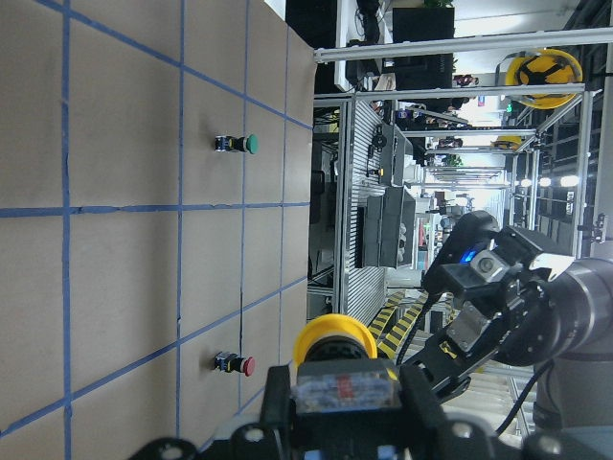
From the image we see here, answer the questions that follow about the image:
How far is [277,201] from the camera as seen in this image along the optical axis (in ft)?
3.934

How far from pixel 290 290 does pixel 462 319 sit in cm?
103.2

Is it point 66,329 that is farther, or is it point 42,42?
point 66,329

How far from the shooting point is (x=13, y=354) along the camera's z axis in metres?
0.494

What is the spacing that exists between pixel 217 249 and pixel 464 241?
620mm

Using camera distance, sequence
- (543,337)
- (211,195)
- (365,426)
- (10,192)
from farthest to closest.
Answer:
(211,195) > (10,192) > (543,337) > (365,426)

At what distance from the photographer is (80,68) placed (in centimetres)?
56.1

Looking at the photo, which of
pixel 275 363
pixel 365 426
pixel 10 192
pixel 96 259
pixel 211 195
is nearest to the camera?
pixel 365 426

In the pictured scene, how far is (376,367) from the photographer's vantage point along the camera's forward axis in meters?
0.145

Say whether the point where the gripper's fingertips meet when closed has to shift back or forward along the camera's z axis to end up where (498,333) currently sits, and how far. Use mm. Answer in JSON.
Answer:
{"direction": "forward", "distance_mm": 159}

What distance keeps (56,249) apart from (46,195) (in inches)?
2.60

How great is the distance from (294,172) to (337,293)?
96.6cm

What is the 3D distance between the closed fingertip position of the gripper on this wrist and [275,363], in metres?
1.139

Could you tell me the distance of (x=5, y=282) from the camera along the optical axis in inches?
18.94

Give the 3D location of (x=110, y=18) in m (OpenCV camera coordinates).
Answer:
(-0.269, -0.289, 0.601)

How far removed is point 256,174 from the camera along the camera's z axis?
1.065 metres

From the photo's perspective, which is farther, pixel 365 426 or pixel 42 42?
pixel 42 42

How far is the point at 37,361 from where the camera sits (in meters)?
0.524

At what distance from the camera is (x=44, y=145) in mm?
518

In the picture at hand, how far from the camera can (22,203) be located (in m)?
0.496

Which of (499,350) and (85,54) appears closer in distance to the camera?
(499,350)

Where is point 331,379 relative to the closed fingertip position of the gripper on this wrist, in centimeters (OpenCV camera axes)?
(-0.5, -1.1, -2.1)

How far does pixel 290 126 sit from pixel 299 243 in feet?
1.179

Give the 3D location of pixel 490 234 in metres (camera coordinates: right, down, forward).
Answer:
(0.154, 0.002, 0.376)

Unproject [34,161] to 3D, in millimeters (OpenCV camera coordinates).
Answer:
(-314, -80, 506)

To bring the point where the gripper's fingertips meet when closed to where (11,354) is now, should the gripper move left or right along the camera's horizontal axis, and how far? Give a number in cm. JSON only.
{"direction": "left", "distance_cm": 34.4}

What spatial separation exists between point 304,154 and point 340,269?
861 mm
